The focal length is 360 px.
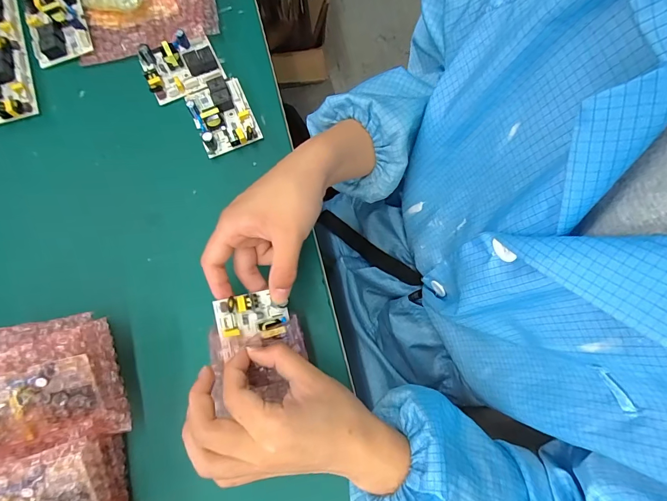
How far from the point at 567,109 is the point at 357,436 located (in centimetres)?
25.3

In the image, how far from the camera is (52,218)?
0.389 meters

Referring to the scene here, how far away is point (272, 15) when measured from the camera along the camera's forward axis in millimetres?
1057

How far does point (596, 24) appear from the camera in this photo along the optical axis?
0.622 ft

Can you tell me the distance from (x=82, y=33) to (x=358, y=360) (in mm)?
546

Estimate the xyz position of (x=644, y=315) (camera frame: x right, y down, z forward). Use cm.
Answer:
(14.9, 3.1, 17.5)

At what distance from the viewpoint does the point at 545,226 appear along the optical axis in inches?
8.84

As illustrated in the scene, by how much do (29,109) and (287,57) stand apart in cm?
83.9

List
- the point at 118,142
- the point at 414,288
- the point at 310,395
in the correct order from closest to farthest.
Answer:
1. the point at 310,395
2. the point at 118,142
3. the point at 414,288

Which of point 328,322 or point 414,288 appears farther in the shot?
point 414,288

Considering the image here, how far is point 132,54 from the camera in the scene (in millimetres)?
416

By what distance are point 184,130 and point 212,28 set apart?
12.3 centimetres

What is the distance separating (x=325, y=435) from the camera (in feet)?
0.827

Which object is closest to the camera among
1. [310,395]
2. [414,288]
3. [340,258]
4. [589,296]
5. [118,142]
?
[589,296]

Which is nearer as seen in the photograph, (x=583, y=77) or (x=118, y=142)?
(x=583, y=77)

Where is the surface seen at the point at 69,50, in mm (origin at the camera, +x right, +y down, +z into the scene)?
(-302, -228, 416)

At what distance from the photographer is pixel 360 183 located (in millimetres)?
367

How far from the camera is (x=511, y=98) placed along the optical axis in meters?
0.243

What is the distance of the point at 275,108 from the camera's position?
1.365 ft

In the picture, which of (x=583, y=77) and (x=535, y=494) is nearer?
(x=583, y=77)

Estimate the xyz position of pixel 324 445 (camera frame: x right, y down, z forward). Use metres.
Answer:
(-0.007, 0.134, 0.252)

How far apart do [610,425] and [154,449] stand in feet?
1.257

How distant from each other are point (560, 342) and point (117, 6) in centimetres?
53.9
